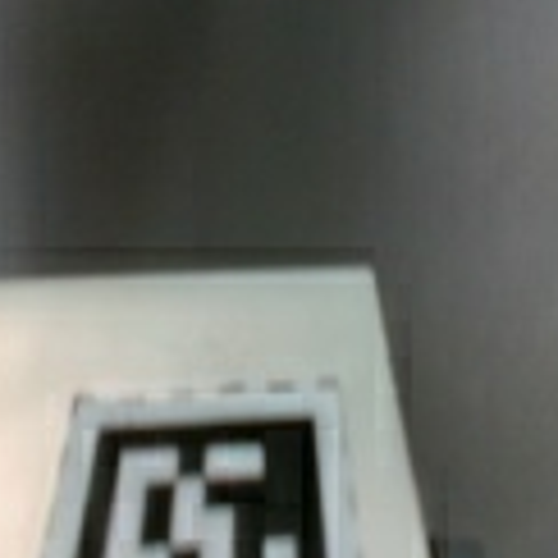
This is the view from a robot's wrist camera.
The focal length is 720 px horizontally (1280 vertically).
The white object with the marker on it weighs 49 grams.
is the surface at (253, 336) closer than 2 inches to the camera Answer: No
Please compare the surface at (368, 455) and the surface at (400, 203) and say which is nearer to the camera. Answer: The surface at (368, 455)
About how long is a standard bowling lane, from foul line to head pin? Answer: About 18 metres (60 feet)
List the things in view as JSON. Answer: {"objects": ["white flat-topped object", "black and white fiducial marker", "grey surface"]}
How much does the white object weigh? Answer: 49 grams
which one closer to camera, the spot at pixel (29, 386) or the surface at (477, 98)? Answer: The spot at pixel (29, 386)
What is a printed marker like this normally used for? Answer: Helping cameras track position
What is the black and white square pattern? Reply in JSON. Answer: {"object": "fiducial marker"}
